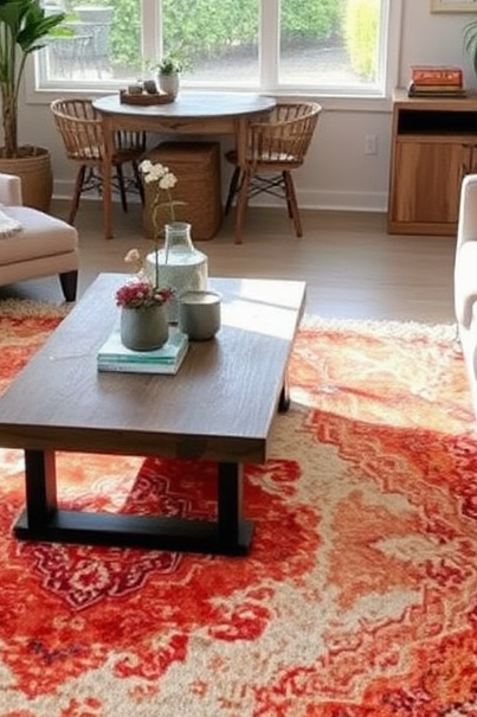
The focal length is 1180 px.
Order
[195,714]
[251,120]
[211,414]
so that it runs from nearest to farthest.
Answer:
[195,714] < [211,414] < [251,120]

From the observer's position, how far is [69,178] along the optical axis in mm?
7135

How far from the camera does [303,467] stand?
11.9 feet

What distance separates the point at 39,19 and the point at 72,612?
4214 mm

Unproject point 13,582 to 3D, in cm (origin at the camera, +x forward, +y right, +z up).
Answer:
(300, -57, -56)

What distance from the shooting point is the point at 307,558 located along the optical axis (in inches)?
123

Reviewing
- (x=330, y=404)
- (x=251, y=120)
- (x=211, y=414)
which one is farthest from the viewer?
(x=251, y=120)

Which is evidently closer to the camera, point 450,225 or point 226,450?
point 226,450

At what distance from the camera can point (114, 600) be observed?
9.61 ft

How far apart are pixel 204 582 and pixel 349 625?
15.3 inches

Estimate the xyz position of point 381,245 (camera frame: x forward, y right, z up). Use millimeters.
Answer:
(6215, 747, 593)

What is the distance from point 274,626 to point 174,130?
3.60 meters

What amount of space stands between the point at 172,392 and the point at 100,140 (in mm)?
3317

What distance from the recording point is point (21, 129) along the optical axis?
7120 millimetres

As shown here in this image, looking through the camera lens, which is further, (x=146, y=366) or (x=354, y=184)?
(x=354, y=184)

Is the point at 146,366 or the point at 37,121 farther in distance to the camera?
the point at 37,121

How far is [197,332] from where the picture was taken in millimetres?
3517

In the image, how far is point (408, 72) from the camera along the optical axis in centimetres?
663

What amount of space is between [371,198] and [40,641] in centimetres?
462

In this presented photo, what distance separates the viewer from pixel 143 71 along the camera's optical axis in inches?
272

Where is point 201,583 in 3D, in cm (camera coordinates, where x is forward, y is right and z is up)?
(301, -9, -56)

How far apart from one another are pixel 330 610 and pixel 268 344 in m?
0.90

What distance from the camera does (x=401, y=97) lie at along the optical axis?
20.7ft
